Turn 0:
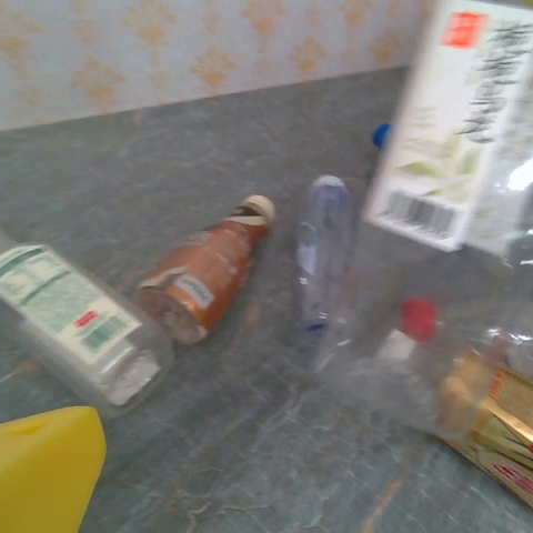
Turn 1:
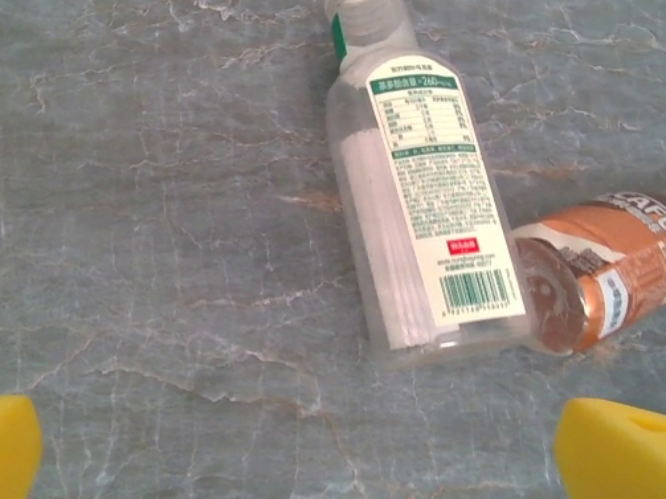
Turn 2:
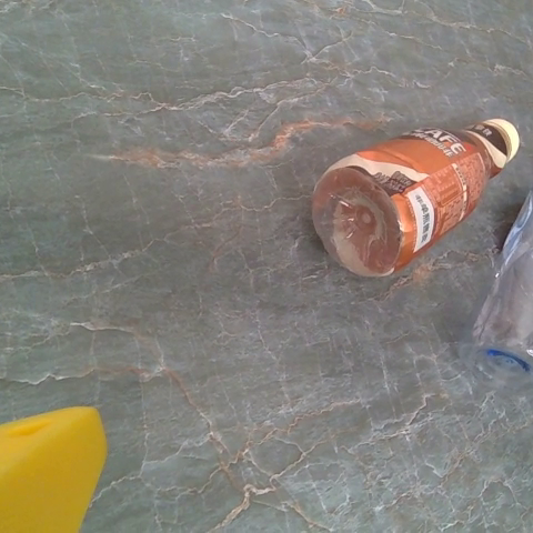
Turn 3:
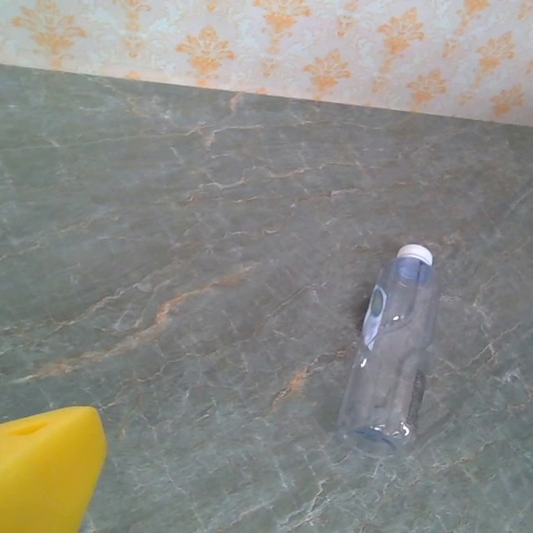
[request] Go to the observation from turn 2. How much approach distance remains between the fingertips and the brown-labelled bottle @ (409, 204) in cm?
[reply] Approx. 11.2 cm
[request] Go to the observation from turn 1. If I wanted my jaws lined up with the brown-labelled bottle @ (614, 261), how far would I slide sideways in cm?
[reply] 13.0 cm to the right
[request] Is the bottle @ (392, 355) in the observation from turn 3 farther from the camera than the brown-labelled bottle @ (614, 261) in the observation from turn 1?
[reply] Yep
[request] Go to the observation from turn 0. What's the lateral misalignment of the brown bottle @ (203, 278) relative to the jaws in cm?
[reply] 8.3 cm to the left
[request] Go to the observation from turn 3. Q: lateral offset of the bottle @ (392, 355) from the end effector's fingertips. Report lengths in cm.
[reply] 5.1 cm to the right
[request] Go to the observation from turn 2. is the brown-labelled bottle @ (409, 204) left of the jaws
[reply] Nope
